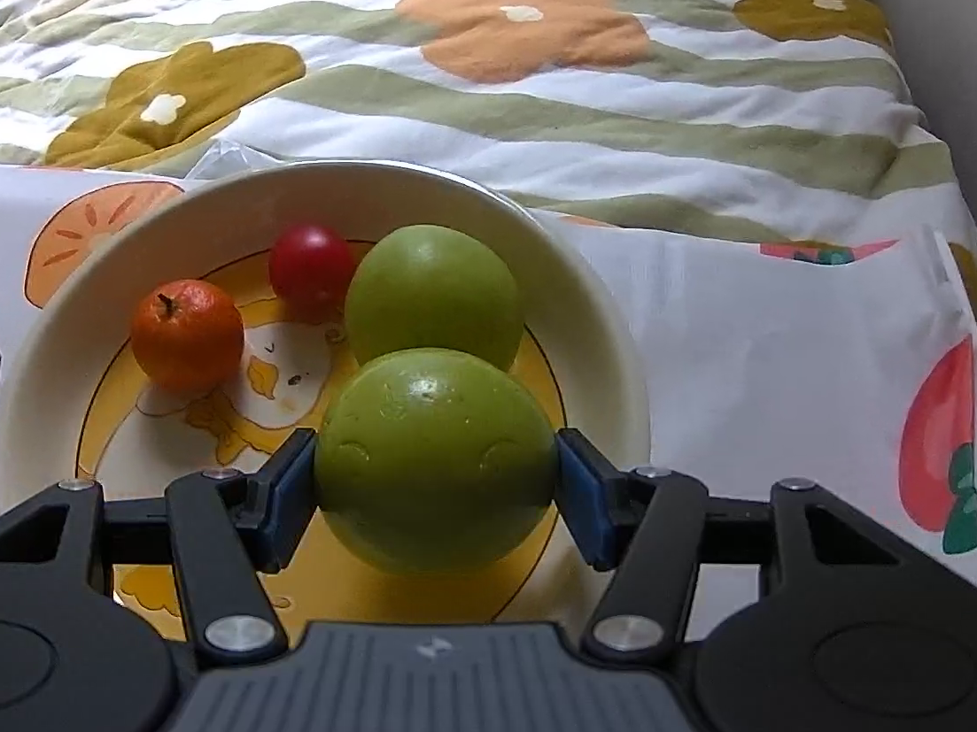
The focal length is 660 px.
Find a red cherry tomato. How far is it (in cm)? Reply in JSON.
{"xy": [312, 263], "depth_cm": 22.3}
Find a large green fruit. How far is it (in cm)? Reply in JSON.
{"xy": [434, 458], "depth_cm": 11.6}
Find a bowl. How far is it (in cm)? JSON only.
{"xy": [80, 411], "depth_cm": 20.6}
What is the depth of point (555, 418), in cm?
20.1
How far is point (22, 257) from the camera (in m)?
0.27
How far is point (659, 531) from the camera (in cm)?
7.9
